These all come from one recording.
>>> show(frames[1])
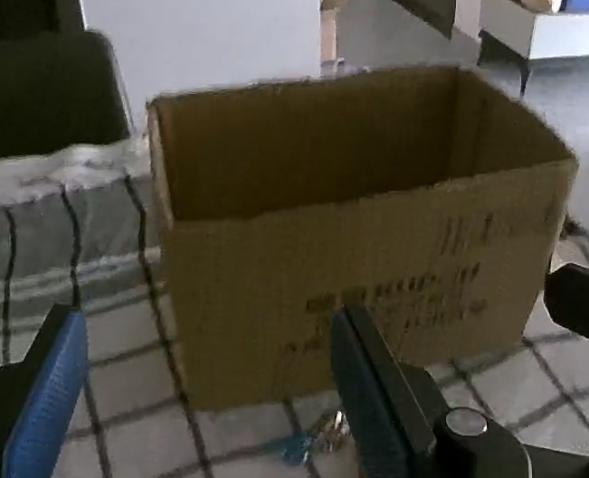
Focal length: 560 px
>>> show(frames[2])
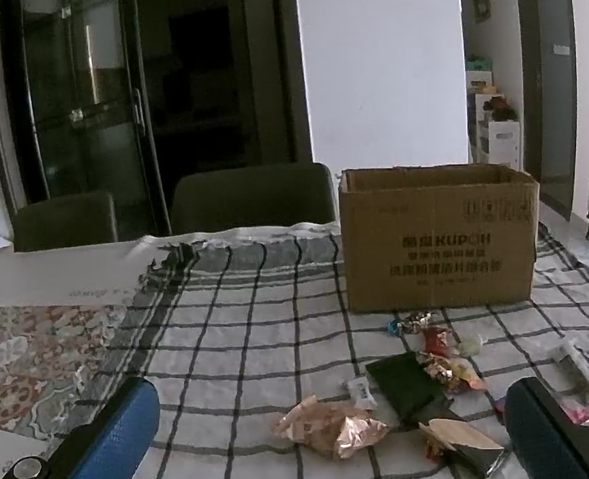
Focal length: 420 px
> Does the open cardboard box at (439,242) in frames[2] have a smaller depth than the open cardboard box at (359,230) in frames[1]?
No
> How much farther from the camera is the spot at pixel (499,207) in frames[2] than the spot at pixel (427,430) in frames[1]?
33.3 centimetres
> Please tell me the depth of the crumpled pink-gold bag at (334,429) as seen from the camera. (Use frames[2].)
29.3 centimetres
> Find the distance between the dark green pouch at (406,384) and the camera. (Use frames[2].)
35.7 centimetres
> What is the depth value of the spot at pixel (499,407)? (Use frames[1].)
33.9 centimetres
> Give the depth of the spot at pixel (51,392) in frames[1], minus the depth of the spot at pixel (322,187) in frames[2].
-77.8 centimetres
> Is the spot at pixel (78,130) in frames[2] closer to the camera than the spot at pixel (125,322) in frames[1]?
No
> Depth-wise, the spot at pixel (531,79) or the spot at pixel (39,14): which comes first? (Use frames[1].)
The spot at pixel (39,14)
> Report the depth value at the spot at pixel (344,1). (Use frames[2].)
131.8 centimetres
